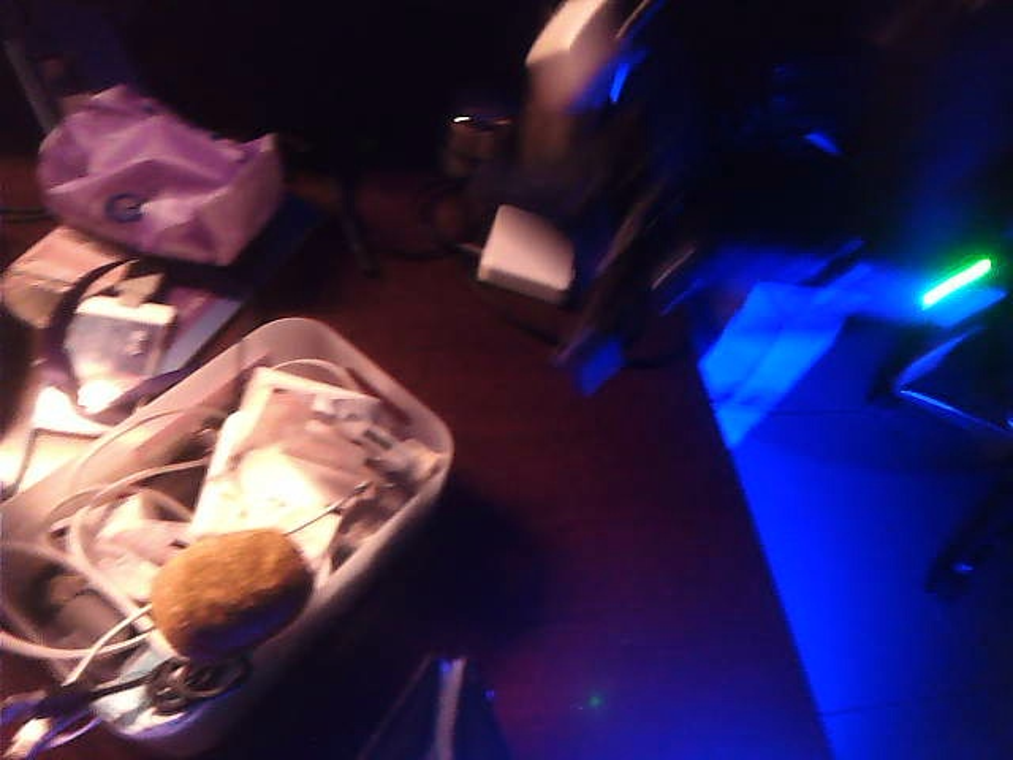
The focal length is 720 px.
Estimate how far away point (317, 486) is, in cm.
41.5
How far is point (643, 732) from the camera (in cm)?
44.9
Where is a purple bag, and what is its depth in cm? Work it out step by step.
Pixel: (132, 174)
Endpoints: (134, 249), (179, 118)
Size in the image = sqrt((179 - 134)**2 + (249 - 118)**2) = 139 px
True size ~ 9.9 cm
Depth = focal length * true size / size in the image = 720 * 9.9 / 139 = 51.3 cm
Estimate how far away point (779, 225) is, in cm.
24.6
